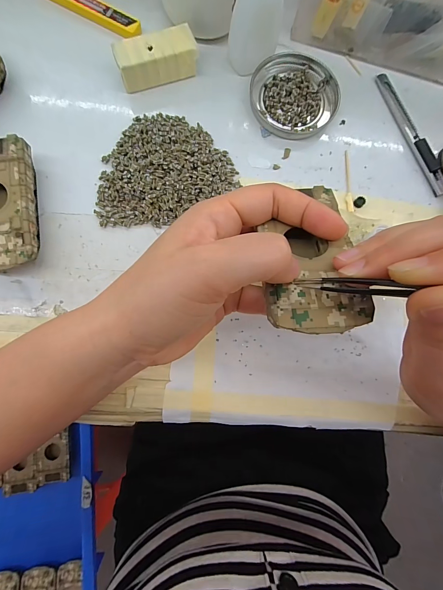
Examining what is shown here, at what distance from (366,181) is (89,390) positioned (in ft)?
0.898

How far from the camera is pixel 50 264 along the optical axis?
22.4cm

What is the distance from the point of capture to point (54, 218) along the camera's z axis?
22.8 centimetres

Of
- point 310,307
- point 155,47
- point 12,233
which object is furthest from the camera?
point 155,47

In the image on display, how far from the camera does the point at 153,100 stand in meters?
0.251

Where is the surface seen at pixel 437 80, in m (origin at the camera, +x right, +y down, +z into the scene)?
(0.211, -0.210, 0.276)

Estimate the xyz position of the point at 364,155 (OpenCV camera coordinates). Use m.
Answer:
(0.131, -0.128, 0.258)

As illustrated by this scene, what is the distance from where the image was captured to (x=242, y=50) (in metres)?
0.239

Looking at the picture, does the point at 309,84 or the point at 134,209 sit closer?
the point at 134,209

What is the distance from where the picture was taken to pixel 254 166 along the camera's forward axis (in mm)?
248

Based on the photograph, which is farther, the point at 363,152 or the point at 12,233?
the point at 363,152

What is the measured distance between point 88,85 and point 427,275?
0.298 meters

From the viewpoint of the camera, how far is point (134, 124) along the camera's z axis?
9.45 inches

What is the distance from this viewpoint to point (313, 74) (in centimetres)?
26.0

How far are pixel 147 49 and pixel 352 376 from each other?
0.312 m

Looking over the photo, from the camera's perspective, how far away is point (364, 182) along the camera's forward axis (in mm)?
254

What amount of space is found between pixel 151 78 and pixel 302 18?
0.149 metres

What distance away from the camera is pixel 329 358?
9.04 inches

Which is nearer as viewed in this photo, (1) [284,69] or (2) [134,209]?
(2) [134,209]

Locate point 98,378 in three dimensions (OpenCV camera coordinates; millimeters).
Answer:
(-63, 43, 145)

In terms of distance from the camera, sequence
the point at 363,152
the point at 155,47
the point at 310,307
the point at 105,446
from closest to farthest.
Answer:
the point at 310,307 → the point at 155,47 → the point at 363,152 → the point at 105,446

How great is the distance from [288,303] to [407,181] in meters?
0.213

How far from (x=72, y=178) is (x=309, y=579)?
35.0cm
